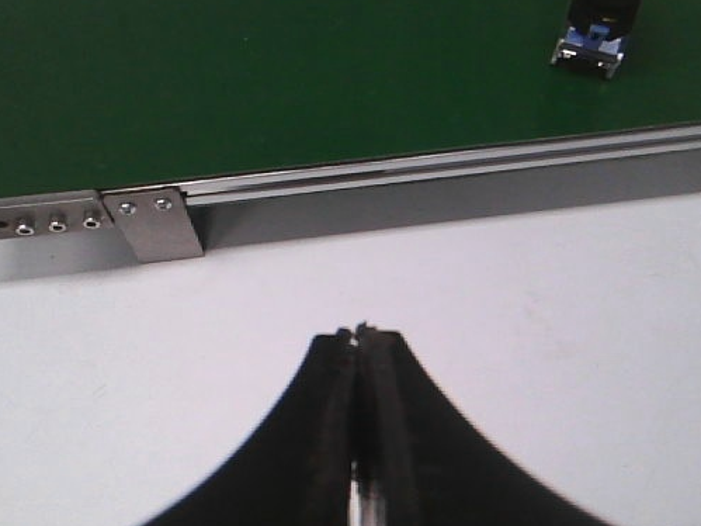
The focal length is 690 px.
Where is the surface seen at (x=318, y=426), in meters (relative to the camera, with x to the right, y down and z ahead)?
(-0.004, 0.020, 0.088)

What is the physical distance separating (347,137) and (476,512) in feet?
0.862

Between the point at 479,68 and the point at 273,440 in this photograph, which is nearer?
the point at 273,440

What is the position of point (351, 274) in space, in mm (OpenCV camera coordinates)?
(1, 6, 364)

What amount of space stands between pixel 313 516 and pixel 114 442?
0.940 ft

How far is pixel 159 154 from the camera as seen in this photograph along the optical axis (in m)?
0.312

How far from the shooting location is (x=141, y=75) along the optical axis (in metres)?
0.331

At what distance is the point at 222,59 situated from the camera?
1.102 ft

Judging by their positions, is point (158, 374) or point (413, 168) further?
point (158, 374)

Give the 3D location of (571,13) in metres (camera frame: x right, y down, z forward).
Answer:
(0.102, -0.115, 0.314)

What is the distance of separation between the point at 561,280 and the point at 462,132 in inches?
4.01

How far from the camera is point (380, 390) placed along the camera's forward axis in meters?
0.097

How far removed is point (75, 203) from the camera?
0.990 feet

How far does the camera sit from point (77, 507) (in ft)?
1.036

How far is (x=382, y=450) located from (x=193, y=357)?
274 mm

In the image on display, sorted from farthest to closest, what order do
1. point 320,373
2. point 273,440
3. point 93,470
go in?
point 93,470 > point 320,373 > point 273,440

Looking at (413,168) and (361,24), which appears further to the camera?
(361,24)

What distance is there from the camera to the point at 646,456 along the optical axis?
326 millimetres

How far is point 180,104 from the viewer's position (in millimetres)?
324

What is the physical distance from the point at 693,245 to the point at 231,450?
26.2 cm

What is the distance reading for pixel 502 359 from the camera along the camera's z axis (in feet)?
1.134

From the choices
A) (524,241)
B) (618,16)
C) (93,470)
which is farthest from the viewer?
(524,241)

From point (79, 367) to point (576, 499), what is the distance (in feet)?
0.792
